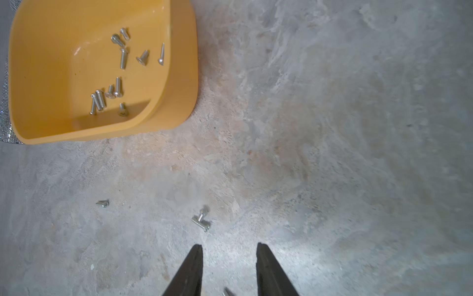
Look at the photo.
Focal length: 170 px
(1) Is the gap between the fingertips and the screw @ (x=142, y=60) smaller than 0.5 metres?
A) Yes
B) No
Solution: A) Yes
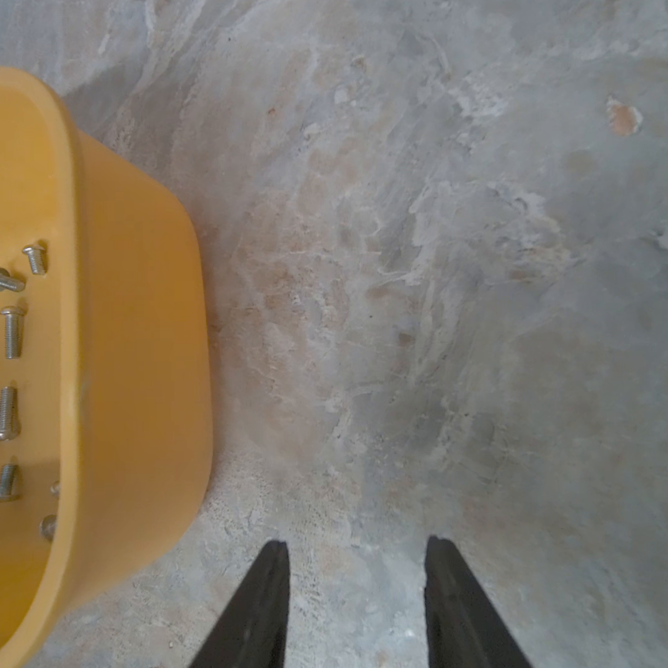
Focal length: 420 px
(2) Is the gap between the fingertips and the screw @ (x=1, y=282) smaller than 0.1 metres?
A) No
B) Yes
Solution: A) No
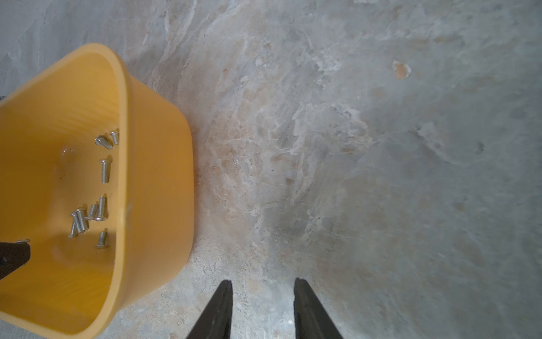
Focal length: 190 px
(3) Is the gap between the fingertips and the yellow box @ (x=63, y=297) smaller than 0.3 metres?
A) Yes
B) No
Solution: A) Yes
